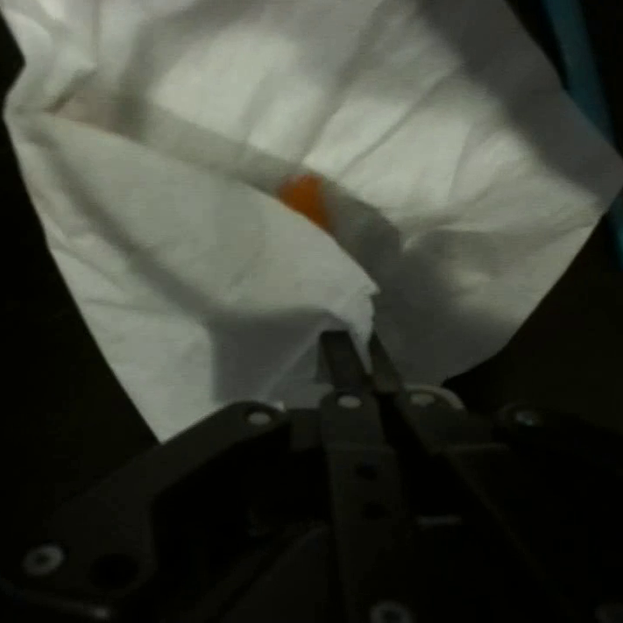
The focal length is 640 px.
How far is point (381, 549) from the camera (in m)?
0.08
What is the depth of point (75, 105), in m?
0.15
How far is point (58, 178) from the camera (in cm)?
15.1
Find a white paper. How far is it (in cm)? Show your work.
Pixel: (194, 95)
Endpoints: (43, 223), (577, 111)
Span in pixels = √((577 - 43)² + (223 - 111)²) = 546 px
Physical span ≈ 13.7 cm
Depth = focal length × physical span / span in pixels = 640 × 13.7 / 546 = 16.1 cm
